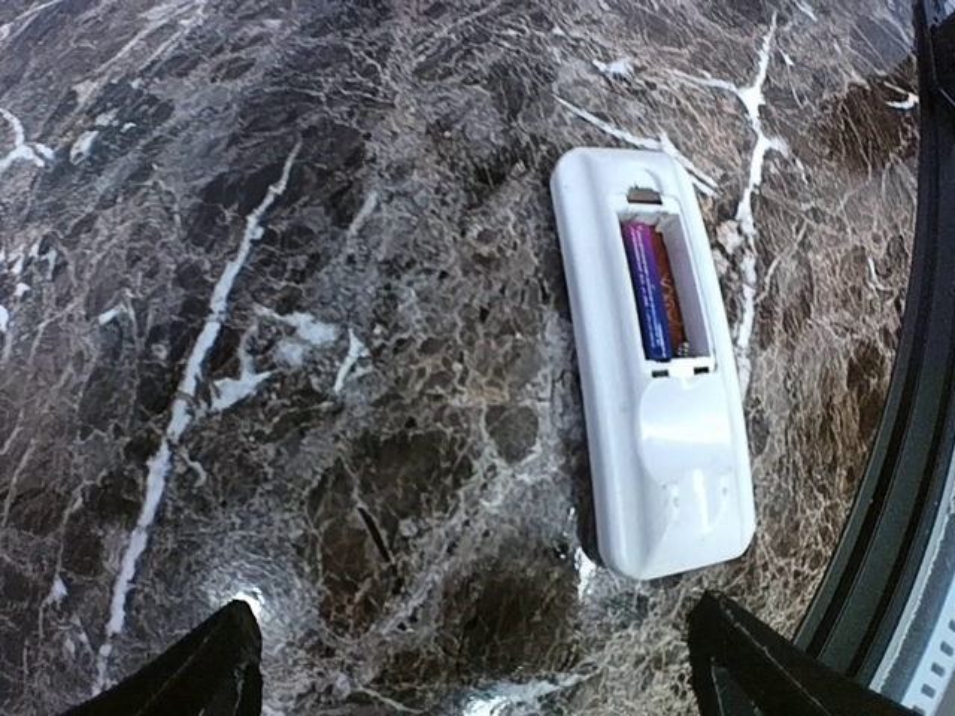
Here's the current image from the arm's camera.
(1) What planar nudge makes the fingers point straight at the purple battery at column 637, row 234?
Options: right by 48 millimeters, then up by 63 millimeters | right by 48 millimeters, then down by 63 millimeters | left by 48 millimeters, then up by 63 millimeters | left by 48 millimeters, then down by 63 millimeters
Solution: right by 48 millimeters, then up by 63 millimeters
(2) How much further along its pointing direction must the tool tip go to reach the level of the purple battery?
Options: 50 millimeters | 84 millimeters | 139 millimeters
Solution: 84 millimeters
